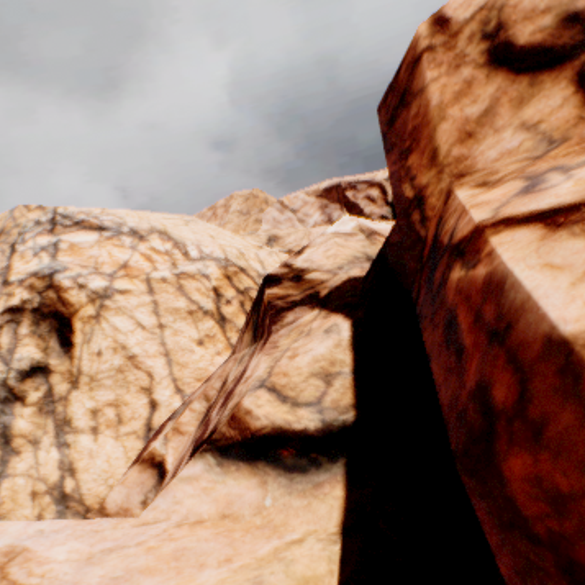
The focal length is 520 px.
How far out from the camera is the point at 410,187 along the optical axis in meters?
5.30

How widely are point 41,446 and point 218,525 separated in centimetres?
1167

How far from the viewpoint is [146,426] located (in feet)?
48.0

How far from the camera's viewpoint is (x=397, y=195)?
5.46 metres

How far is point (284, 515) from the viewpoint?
467 cm

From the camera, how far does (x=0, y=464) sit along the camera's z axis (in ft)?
45.8

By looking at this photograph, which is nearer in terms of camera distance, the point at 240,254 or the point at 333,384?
the point at 333,384

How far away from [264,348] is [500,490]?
4.32 m

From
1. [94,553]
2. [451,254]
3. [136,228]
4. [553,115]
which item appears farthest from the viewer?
[136,228]

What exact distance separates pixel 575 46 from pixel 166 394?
1324 centimetres

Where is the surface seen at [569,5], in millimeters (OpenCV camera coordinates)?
(2248, -2276, 4528)

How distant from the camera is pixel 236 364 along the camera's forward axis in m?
7.96

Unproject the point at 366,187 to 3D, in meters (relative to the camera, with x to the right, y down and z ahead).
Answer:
(9.33, -12.64, 67.87)

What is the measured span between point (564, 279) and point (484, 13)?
3.79 m

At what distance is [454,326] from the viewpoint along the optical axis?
324 cm

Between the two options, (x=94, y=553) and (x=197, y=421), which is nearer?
(x=94, y=553)

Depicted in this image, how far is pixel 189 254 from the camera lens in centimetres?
1786

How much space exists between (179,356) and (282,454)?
11.1 metres

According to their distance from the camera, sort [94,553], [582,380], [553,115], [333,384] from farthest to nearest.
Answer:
[333,384] > [94,553] > [553,115] > [582,380]

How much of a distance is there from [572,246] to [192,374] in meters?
14.2

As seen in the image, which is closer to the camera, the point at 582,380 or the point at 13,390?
the point at 582,380

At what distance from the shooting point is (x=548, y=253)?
2.47 m

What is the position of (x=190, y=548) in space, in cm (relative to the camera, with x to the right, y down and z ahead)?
(-90, 226, 438)
